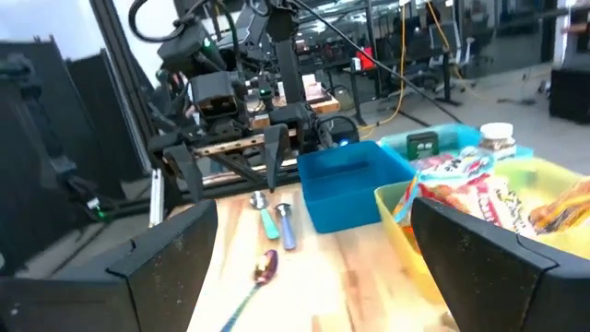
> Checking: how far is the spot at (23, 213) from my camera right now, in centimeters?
About 237.8 cm
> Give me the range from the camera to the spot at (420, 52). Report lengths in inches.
About 172.5 in
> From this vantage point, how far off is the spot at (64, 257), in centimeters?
About 241.2 cm
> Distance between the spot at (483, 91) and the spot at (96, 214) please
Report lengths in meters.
About 4.980 m
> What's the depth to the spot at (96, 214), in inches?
About 30.5 in
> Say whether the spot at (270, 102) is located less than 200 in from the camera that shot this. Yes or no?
Yes
